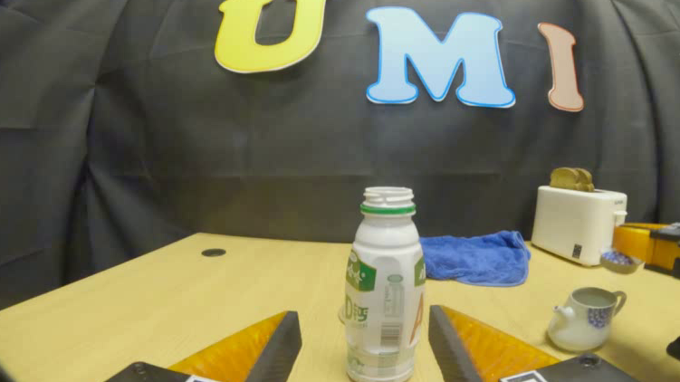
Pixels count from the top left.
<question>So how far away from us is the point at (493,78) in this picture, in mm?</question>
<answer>613</answer>
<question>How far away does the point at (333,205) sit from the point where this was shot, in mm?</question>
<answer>679</answer>
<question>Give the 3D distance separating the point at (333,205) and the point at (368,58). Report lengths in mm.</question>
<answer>420</answer>
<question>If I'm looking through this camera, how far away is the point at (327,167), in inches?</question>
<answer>26.5</answer>
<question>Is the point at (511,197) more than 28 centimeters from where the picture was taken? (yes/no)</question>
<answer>Yes.</answer>
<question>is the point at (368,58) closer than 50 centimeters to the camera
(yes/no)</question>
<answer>No.</answer>
